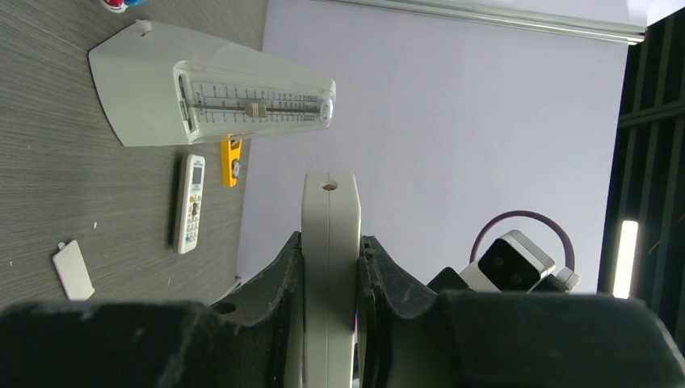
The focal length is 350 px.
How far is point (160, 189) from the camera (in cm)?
41.8
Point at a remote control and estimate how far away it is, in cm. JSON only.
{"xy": [191, 182], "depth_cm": 45.5}
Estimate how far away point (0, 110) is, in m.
0.212
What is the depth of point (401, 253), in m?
0.875
